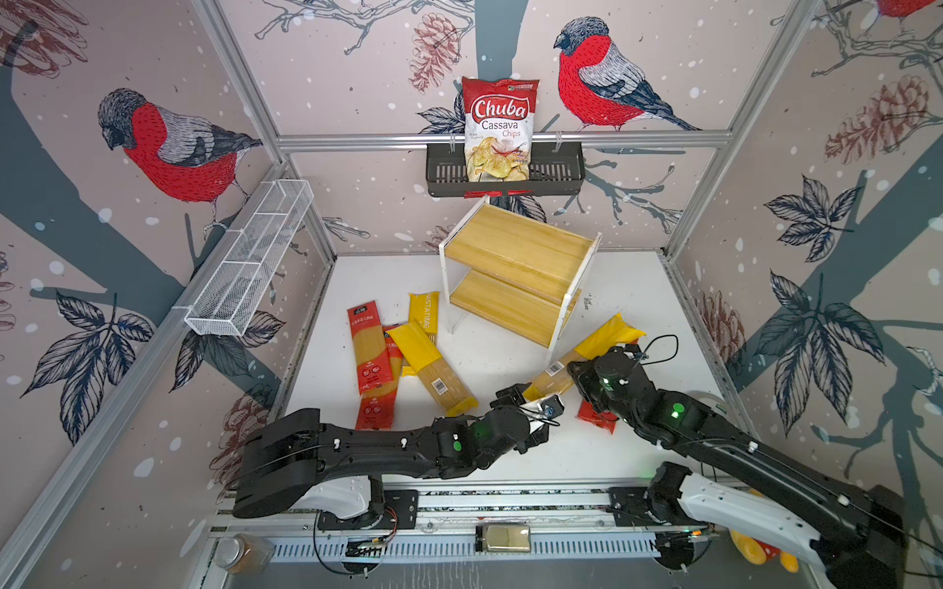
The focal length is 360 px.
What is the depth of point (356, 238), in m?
1.225
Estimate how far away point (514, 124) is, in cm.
86.0
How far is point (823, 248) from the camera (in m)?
0.697
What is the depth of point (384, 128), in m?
0.951
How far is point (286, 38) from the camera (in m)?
0.788
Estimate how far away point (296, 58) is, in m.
0.821
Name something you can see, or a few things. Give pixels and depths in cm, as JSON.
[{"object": "Chuba cassava chips bag", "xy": [500, 115], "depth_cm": 85.1}, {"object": "horizontal aluminium frame bar", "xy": [641, 135], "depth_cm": 94.2}, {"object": "glass spice jar", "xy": [238, 553], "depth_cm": 61.4}, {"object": "wooden two-tier shelf rack", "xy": [519, 274], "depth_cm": 73.7}, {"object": "black wire hanging basket", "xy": [552, 167], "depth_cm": 96.6}, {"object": "aluminium base rail", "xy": [567, 524], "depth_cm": 73.2}]
